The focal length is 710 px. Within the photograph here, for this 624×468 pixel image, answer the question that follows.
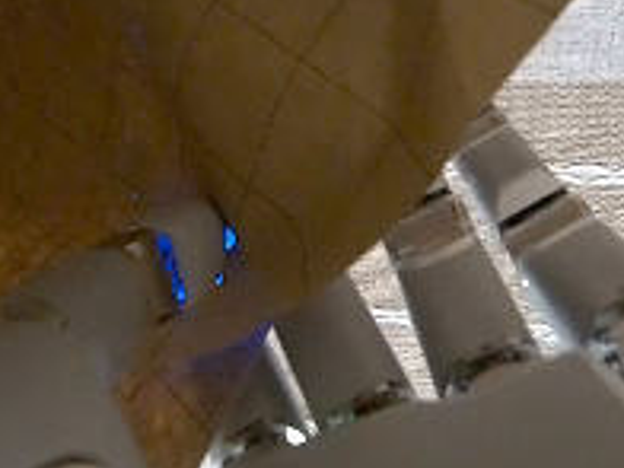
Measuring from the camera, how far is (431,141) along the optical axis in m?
0.116

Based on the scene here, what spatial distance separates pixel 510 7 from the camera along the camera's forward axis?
110 mm

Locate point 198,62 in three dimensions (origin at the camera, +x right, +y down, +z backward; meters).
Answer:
(-0.022, -0.031, -0.138)

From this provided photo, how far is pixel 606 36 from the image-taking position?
1.352 feet

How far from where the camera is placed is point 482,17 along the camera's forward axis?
0.112 m

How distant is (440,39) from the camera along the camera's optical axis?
0.379 ft

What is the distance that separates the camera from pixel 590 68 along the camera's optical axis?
1.383ft

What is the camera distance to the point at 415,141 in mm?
117

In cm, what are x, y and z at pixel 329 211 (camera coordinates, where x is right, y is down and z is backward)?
(0.3, -0.4, -12.4)

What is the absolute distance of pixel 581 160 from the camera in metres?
0.442

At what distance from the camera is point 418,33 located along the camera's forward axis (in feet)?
0.385
